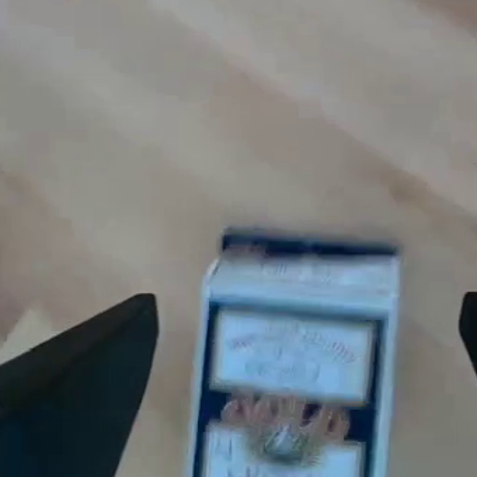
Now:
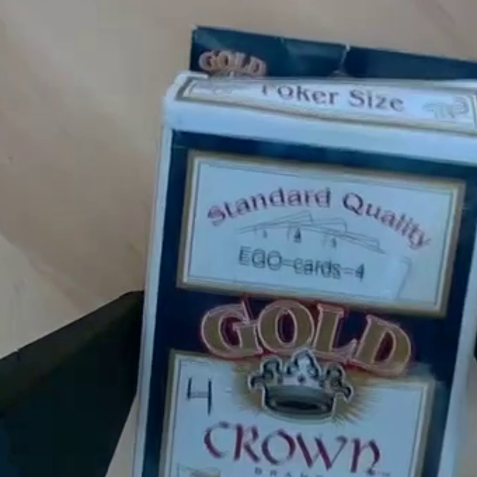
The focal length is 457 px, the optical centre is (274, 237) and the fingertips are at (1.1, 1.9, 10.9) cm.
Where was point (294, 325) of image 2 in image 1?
[278, 409]
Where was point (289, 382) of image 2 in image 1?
[276, 444]
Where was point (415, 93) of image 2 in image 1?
[349, 267]
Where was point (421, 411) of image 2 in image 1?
[358, 463]
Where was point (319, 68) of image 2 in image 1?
[296, 248]
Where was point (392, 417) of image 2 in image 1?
[340, 466]
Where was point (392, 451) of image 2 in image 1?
out of view
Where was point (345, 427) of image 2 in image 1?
[312, 471]
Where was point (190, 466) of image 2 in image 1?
out of view
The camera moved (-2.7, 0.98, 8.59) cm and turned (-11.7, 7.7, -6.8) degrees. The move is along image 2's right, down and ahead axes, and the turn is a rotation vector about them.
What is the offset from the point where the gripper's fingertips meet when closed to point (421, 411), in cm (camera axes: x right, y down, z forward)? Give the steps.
Same point in image 1: (358, 463)
Lens distortion: small
With the camera's turn undone = (358, 463) rotated by (11.7, -7.7, 6.8) degrees = (272, 358)
Parallax in x = 272 - 421 = -149 px
Pixels from centre = 272 - 274 = -2 px
Depth = (focal length × move right - pixels from centre × move ahead) / parallax = (457 × (-2.7) - (-2) × 8.59) / (-149) = (-1233.9 - (-17.18)) / (-149) = -1216.72 / (-149) = 8.2 cm
Right of the camera = (x - centre x) × depth / focal length = (421 - 274) × 8.2 / 457 = 2.6 cm
Down from the camera = (y - centre y) × depth / focal length = (411 - 237) × 8.2 / 457 = 3.1 cm
From the fingertips = (right, down, depth) - fingertips = (2.6, 3.1, 8.2) - (1.1, 1.9, 10.9) = (1.5, 1.2, -2.7) cm
Between the fingers? maybe
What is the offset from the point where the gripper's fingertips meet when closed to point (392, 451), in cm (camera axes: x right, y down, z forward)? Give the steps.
Same point in image 1: out of view, so can't triangulate
Estimated depth ≈ 9.2 cm
Right of the camera = (x - centre x) × depth / focal length = (392 - 274) × 9.2 / 457 = 2.4 cm
Down from the camera = (y - centre y) × depth / focal length = (451 - 237) × 9.2 / 457 = 4.3 cm
From the fingertips = (right, down, depth) - fingertips = (2.4, 4.3, 9.2) - (1.1, 1.9, 10.9) = (1.3, 2.4, -1.7) cm
Between the fingers? maybe
